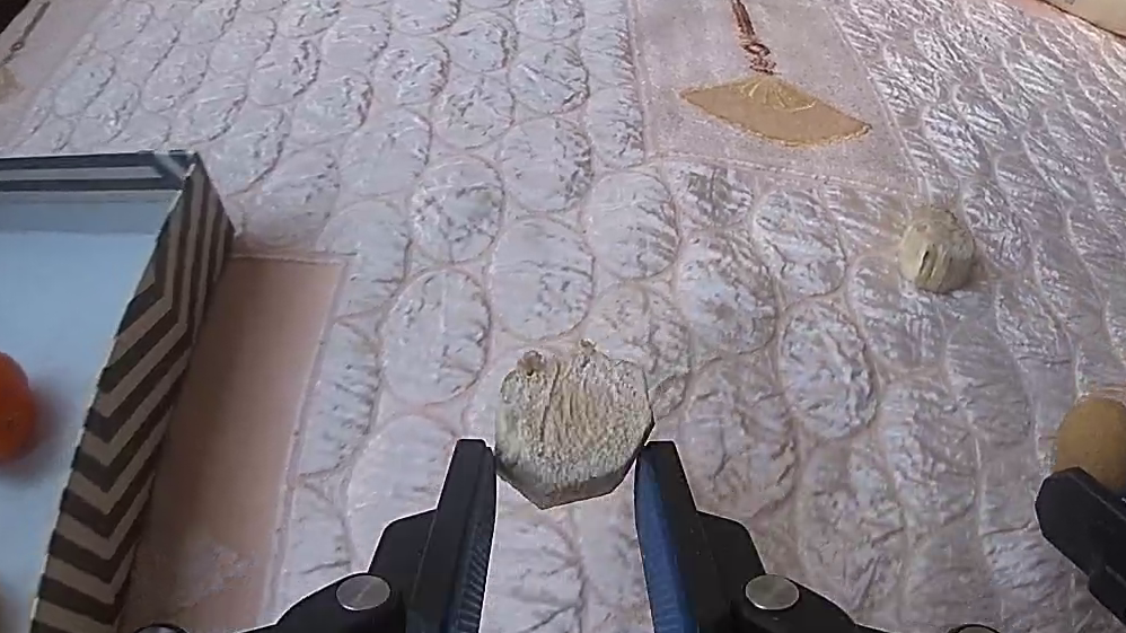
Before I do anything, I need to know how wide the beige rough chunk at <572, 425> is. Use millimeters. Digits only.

28

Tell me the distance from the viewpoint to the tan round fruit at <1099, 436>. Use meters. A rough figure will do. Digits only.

0.12

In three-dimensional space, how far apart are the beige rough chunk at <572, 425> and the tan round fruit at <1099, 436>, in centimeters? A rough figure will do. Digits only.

12

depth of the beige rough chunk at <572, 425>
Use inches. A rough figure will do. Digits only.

5

